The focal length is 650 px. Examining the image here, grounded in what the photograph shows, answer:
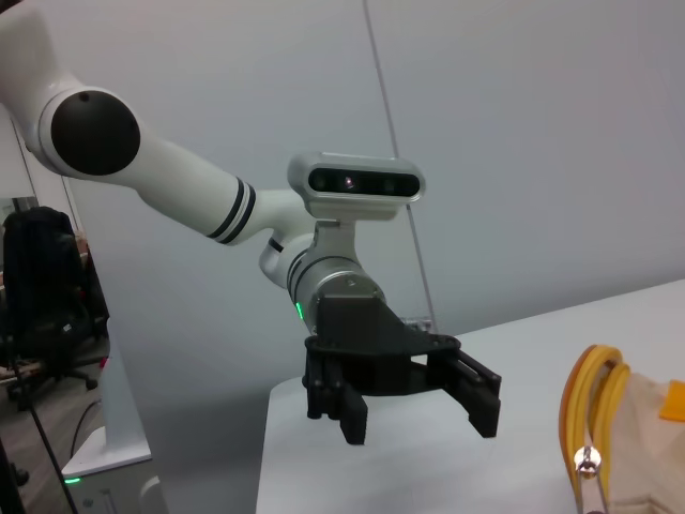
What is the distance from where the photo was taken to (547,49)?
2.778 feet

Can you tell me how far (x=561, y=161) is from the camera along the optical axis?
87.1cm

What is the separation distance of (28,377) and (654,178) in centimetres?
411.2

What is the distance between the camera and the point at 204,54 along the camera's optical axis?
0.813 metres

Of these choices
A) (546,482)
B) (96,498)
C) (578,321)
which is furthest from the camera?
(96,498)

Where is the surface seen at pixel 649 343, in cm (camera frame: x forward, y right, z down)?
(67.6, 30.9, 8.7)

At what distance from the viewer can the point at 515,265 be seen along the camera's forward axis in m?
0.888

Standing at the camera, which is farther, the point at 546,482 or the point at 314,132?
the point at 314,132

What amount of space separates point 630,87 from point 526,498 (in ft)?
2.022

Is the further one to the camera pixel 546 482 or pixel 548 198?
pixel 548 198

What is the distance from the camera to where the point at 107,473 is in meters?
2.179

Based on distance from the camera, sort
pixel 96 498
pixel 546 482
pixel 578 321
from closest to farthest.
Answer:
pixel 546 482 → pixel 578 321 → pixel 96 498

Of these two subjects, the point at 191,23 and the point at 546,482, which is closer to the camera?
the point at 546,482

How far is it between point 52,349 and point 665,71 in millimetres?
3896

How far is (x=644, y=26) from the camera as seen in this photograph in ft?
2.785

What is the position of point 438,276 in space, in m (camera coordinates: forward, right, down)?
(0.884, 0.121, 0.025)

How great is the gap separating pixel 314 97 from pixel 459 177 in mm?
218

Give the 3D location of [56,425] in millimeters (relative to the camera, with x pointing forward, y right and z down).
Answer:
(3348, -1501, 855)

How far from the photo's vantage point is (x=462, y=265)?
0.884 meters

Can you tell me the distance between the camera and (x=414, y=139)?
85.3 centimetres

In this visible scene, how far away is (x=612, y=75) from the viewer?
33.74 inches

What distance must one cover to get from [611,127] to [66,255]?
3.689 m

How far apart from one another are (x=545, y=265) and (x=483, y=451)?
42.1 centimetres
